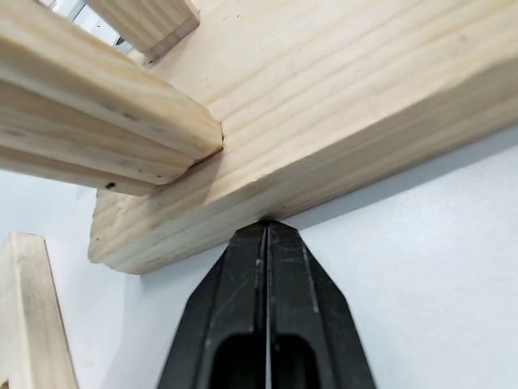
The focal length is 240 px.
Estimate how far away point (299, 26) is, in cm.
9.0
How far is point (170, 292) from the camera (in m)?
0.110
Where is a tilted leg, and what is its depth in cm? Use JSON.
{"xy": [90, 121], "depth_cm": 6.1}
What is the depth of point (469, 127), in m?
0.069
